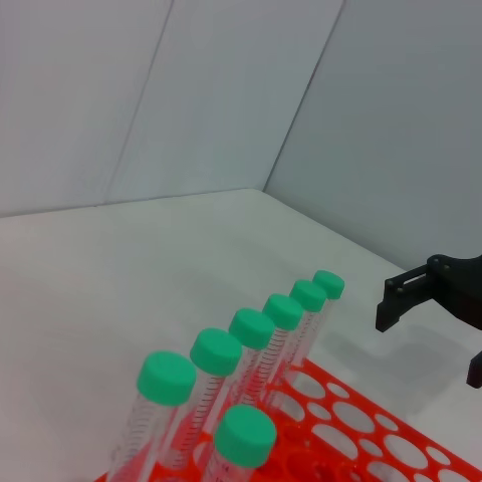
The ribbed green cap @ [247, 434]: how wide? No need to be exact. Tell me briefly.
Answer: The ribbed green cap @ [247, 434] is roughly 19 mm across.
